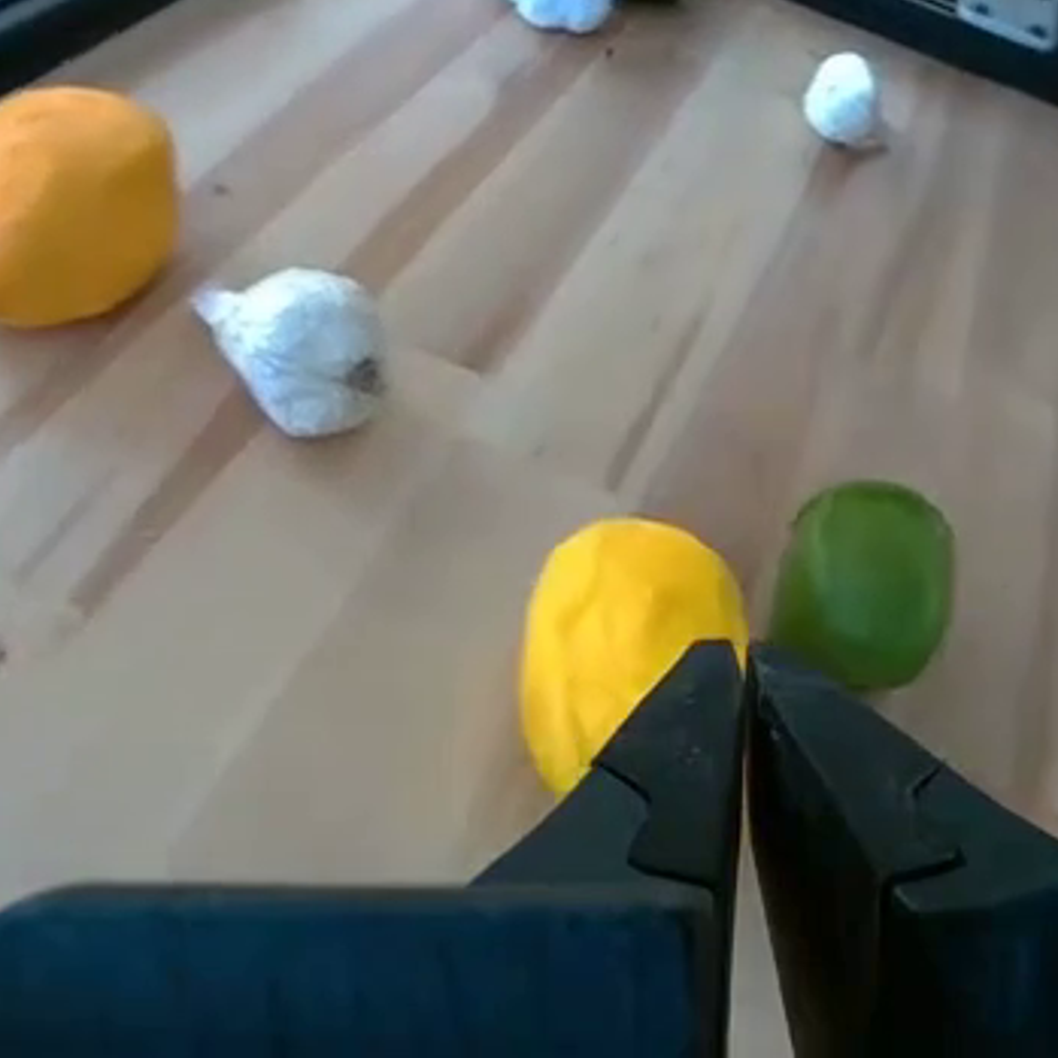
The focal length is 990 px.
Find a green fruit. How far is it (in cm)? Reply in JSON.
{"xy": [865, 583], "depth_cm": 22.0}
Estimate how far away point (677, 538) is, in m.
0.213
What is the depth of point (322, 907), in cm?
3.4
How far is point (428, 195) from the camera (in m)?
0.328
